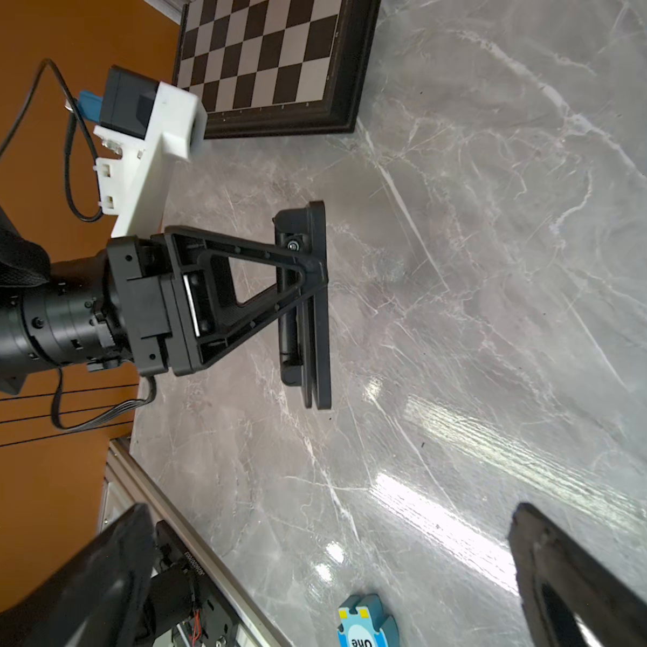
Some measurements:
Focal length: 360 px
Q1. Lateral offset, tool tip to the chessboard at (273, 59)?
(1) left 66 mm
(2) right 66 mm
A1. (1) left 66 mm

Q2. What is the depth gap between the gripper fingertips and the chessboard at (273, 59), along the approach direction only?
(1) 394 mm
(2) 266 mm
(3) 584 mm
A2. (1) 394 mm

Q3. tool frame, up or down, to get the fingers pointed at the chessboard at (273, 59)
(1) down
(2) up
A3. (2) up

